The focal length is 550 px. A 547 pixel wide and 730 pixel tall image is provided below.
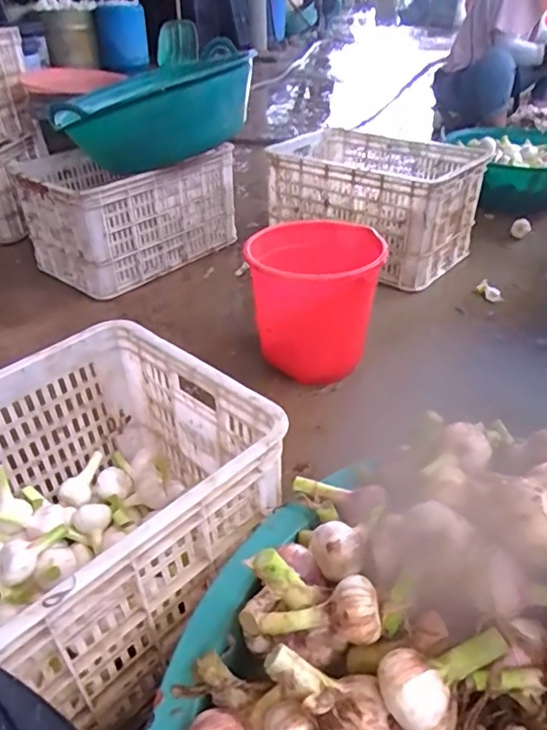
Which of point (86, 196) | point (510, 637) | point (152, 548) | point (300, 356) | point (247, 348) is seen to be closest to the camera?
point (510, 637)

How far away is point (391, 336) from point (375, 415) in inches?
16.59

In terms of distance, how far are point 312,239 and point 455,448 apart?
0.705m

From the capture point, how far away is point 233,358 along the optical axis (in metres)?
1.193

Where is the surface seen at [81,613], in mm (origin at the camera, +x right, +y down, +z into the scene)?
(-168, 216, 477)

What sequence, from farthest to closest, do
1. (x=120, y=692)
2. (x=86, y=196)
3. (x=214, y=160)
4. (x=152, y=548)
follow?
(x=214, y=160) → (x=86, y=196) → (x=120, y=692) → (x=152, y=548)

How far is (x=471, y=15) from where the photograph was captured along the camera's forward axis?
7.155 feet

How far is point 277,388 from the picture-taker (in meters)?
1.118

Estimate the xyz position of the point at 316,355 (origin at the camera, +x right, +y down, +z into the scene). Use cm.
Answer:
(8.3, -1.9, 105.5)

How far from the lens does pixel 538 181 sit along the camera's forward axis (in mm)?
1814

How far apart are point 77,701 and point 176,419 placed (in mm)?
369

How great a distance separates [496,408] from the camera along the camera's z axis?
1.347 m

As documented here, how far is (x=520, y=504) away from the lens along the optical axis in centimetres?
39.4

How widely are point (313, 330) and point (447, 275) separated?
0.692 metres

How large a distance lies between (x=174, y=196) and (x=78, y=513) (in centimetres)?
99.5

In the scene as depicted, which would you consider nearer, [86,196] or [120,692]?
[120,692]

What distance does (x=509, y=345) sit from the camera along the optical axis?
1325mm

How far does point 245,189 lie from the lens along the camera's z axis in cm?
223.9

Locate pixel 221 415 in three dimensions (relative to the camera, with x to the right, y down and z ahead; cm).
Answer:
(-6.6, 6.5, 70.1)

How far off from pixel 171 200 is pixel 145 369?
33.07 inches

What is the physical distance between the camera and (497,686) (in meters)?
0.367

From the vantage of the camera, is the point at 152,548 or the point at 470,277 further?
the point at 470,277
